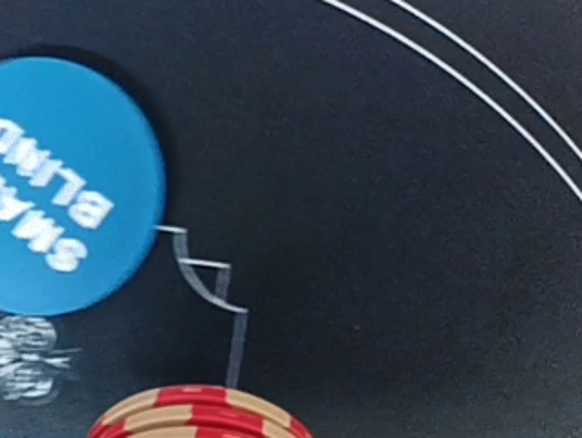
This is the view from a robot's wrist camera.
Operator: Estimate the camera's range to the point at column 17, row 374.
(A) 12 centimetres (B) 3 centimetres (C) 6 centimetres
Robot: (A)
Operator: what depth is the point at column 64, row 99 at
(A) 6 centimetres (B) 33 centimetres (C) 19 centimetres (D) 11 centimetres
Robot: (D)
Operator: Is distance camera to the point at column 385, row 240 smaller than 8 centimetres?
(A) Yes (B) No
Robot: (B)
